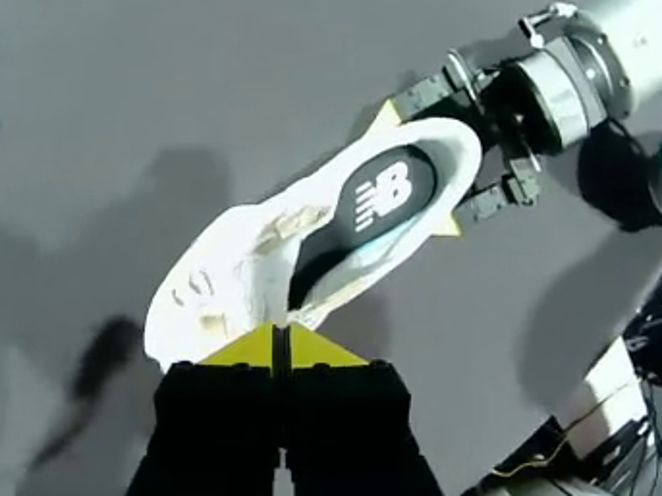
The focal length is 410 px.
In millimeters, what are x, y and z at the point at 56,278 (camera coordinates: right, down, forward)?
(-250, 39, 316)

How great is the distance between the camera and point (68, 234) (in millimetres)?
316

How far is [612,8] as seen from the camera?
0.21 m

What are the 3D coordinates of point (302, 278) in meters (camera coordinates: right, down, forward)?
(-0.023, 0.025, 0.330)

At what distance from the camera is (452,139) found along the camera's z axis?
25.3 cm

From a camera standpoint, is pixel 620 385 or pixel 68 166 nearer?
pixel 68 166

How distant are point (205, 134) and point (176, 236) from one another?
0.302ft

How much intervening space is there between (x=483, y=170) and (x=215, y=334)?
28.1 centimetres

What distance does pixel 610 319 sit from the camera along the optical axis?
16.21 inches

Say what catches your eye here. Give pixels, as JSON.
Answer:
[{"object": "shoe", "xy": [334, 226]}]

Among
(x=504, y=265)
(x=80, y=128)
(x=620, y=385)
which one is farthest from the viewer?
(x=620, y=385)

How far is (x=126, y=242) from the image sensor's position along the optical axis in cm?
32.5

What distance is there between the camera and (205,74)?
1.069 feet

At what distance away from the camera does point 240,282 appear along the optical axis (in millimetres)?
272

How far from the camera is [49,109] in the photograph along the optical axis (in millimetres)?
303

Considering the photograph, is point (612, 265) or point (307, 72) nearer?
point (307, 72)

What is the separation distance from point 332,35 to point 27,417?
50.2 centimetres

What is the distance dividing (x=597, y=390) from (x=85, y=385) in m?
0.86
